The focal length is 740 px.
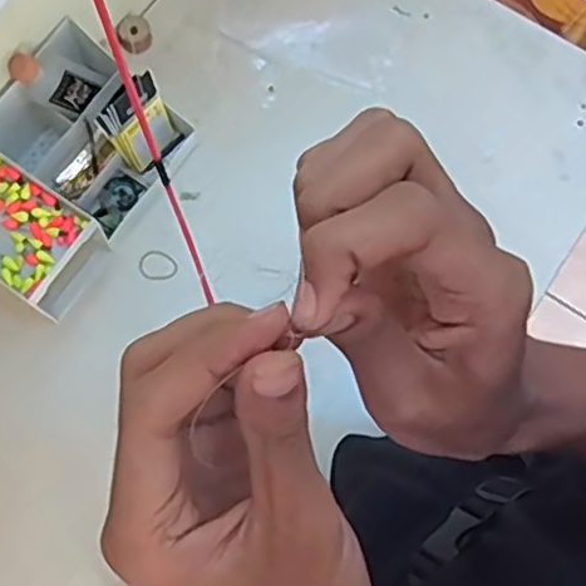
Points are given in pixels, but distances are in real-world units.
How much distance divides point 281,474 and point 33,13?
0.538 m

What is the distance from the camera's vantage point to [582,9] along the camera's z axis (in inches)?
45.82

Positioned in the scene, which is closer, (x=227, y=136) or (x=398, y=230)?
(x=398, y=230)

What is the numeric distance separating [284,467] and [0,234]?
487mm

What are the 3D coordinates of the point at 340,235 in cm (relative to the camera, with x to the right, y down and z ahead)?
(1.2, -1.5, 18.9)

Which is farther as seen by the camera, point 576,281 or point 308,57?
point 576,281

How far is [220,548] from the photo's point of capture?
217 mm

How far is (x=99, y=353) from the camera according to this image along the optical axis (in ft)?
2.235

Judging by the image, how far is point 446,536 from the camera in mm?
440

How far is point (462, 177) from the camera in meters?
0.762

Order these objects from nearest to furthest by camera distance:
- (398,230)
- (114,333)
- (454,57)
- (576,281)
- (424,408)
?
(398,230), (424,408), (114,333), (454,57), (576,281)

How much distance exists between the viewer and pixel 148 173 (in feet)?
2.329

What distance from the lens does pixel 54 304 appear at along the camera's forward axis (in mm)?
672

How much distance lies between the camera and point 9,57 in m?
0.611

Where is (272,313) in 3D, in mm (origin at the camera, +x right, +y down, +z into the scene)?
(-5, 5, 196)

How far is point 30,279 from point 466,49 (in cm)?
48.7

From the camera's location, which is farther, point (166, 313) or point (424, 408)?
point (166, 313)

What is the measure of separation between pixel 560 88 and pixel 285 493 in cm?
65.9

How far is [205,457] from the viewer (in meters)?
0.243

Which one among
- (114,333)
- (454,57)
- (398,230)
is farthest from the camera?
(454,57)

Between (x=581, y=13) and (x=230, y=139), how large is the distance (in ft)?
2.386

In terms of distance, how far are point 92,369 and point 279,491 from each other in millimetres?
502

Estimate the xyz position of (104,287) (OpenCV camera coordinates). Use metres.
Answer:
(-0.178, -0.005, 0.689)
